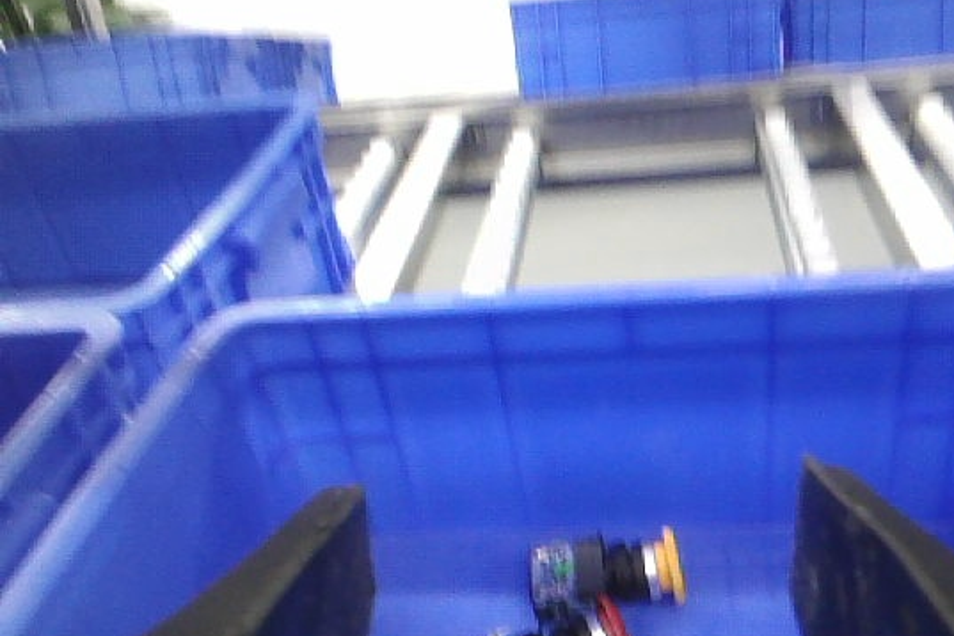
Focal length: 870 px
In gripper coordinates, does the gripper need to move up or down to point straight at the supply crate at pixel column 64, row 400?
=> down
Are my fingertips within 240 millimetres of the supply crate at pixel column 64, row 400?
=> no
